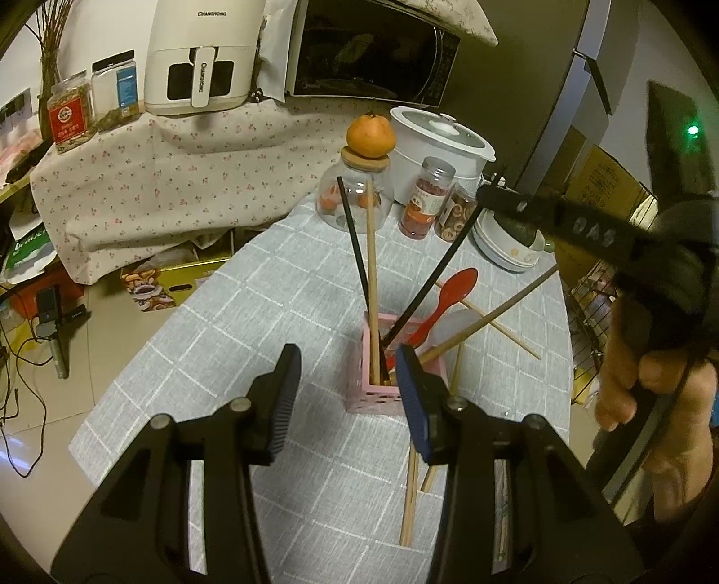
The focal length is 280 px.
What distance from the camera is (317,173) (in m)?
0.645

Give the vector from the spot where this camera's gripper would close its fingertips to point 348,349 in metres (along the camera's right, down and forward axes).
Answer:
(0.001, 0.047, 0.202)

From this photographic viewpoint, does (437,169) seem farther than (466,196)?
No

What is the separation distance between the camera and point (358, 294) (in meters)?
0.392

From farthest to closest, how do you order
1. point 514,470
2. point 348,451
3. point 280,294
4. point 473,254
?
point 473,254
point 280,294
point 348,451
point 514,470

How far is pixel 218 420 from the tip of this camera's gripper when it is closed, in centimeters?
7.3

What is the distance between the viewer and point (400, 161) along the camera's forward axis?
493 mm

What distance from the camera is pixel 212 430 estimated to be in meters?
0.065

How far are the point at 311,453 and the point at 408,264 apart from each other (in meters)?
0.322

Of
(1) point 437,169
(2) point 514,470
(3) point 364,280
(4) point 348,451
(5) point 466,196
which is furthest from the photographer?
(5) point 466,196

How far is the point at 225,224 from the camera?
1.825 ft

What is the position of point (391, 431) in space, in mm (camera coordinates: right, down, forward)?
(49, 166, 275)

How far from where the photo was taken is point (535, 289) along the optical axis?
1.604 feet

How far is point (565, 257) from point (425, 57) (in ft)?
3.367

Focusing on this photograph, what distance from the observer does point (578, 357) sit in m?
0.533

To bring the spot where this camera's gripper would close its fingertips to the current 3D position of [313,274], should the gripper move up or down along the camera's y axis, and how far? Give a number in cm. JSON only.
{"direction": "up", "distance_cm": 4.7}

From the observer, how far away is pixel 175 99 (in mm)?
354

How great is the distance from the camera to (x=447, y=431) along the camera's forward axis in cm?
7.1

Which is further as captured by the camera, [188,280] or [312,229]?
[188,280]

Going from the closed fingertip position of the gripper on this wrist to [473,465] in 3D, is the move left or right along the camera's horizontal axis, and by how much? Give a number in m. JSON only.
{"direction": "right", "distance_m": 0.032}

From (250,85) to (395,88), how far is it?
0.335 meters

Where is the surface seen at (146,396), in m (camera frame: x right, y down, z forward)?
(-0.228, 0.129, 0.232)

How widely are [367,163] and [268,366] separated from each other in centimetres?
32.4

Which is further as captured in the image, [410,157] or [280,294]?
[410,157]

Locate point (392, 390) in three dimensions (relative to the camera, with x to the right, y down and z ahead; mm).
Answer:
(36, 86, 208)

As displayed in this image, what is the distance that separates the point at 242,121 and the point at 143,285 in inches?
15.96

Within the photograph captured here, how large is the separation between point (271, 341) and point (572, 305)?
0.754 meters
